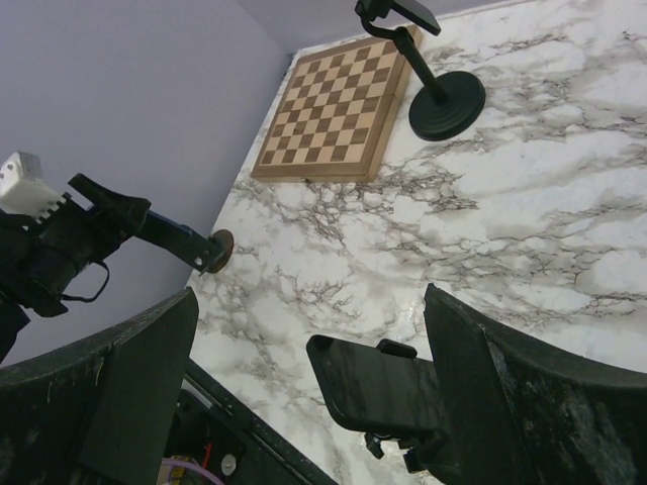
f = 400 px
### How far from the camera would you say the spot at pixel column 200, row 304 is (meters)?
0.778 m

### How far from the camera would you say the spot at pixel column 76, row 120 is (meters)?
0.682 m

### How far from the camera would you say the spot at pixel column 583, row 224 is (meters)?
0.415 m

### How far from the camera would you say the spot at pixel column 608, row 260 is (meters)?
0.390 m

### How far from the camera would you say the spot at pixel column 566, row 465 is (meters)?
0.063 m

